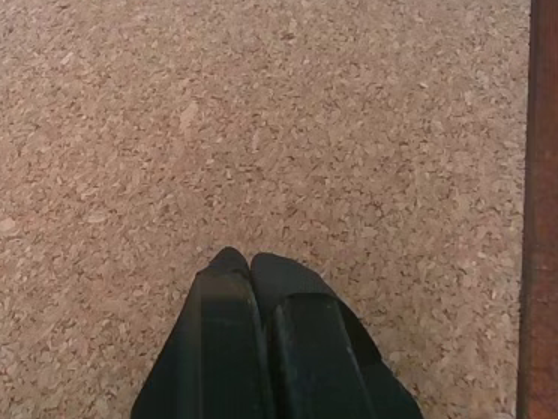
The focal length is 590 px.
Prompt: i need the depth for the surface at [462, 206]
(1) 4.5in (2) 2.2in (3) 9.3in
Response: 1

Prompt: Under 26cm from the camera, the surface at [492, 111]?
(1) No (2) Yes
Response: 2

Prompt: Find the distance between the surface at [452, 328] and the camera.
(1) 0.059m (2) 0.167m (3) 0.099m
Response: 3

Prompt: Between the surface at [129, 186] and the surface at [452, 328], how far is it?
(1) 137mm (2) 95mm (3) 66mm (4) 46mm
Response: 3

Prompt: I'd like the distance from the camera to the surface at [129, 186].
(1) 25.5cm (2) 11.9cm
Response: 2

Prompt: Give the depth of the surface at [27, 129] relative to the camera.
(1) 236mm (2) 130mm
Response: 2

